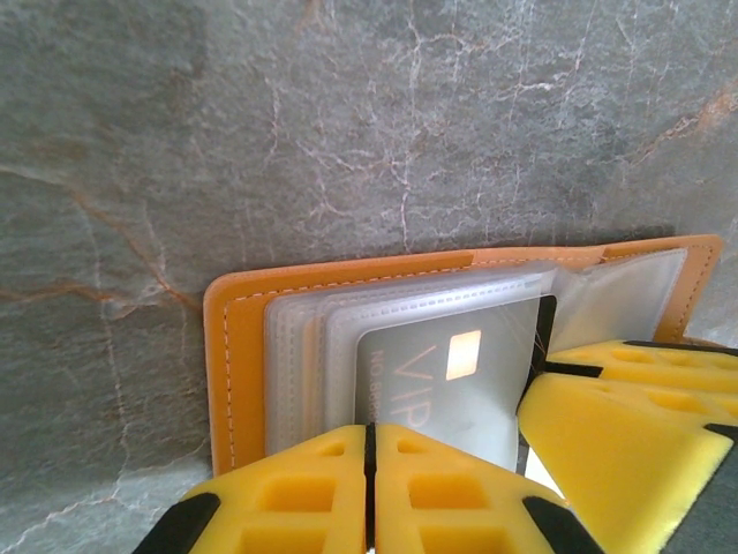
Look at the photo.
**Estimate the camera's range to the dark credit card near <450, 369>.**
9.9 centimeters.

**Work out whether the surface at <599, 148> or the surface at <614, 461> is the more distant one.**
The surface at <599, 148>.

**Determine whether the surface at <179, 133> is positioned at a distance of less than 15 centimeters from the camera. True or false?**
True.

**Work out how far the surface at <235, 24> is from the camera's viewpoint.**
6.6 centimeters.

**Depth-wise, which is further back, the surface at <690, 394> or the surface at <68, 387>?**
The surface at <690, 394>.

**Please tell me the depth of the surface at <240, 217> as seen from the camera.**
7.7 centimeters.

